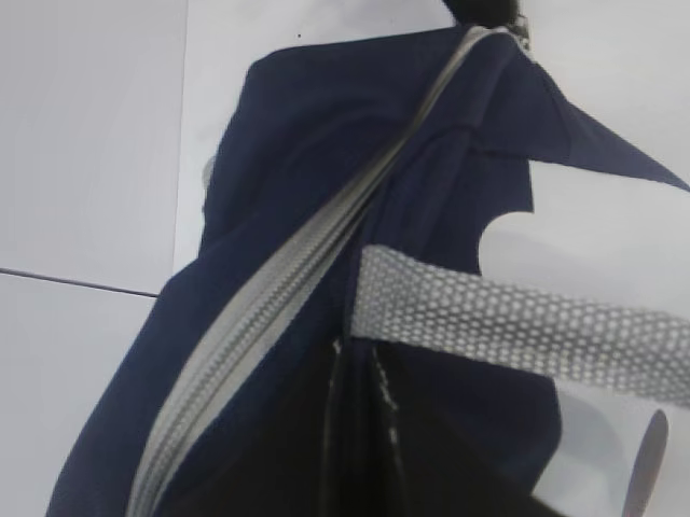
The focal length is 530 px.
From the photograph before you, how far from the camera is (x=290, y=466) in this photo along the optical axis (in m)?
0.08

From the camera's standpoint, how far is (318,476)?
0.07m

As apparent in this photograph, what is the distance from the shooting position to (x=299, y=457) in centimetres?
7.9

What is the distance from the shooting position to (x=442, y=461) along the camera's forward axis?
7.4 cm

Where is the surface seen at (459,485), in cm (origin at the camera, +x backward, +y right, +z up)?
(-6.9, 1.5, -3.2)

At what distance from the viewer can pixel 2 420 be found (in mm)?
368

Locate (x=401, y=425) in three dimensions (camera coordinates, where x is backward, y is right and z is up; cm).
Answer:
(-7.9, 0.8, -2.7)

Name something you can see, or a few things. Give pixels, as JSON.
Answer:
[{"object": "strap", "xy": [507, 324]}]

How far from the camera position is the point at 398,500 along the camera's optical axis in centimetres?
6.8

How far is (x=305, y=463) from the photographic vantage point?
0.08 metres

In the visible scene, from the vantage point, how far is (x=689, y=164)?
0.795ft
